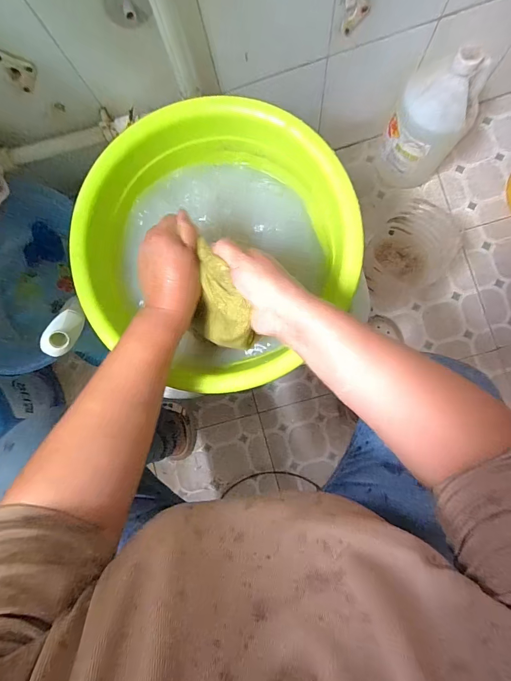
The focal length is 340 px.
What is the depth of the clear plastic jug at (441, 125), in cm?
68.4
